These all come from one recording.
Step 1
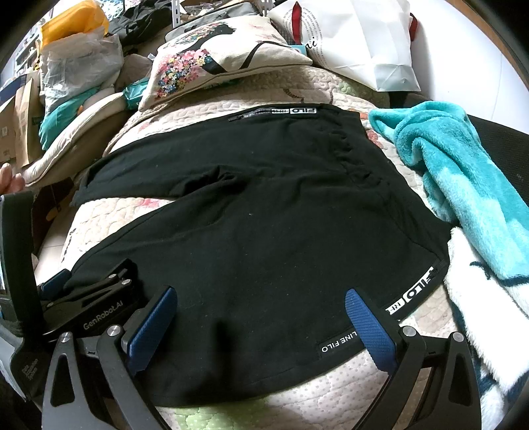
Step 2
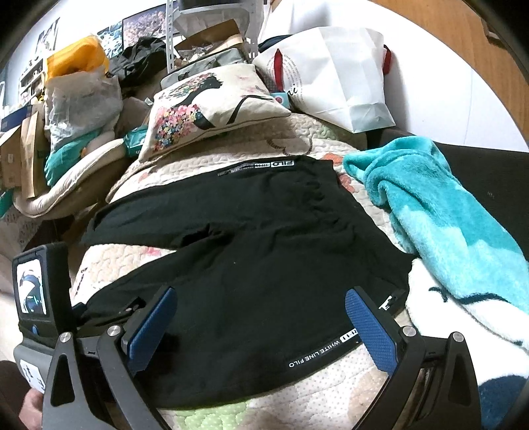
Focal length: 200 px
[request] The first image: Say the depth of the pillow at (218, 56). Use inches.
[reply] 11.7 inches
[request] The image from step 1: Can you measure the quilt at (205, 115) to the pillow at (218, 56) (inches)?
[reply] 5.3 inches
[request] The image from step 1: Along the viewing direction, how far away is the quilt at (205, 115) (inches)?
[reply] 14.2 inches
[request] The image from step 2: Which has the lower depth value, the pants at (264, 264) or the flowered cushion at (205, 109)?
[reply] the pants
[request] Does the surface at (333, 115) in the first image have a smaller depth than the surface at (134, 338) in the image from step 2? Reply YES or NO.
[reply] NO
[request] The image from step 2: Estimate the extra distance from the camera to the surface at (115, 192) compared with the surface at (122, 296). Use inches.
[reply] 9.5 inches
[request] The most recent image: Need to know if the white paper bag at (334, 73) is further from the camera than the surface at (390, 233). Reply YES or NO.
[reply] YES
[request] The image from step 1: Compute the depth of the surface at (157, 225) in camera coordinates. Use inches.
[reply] 7.3 inches
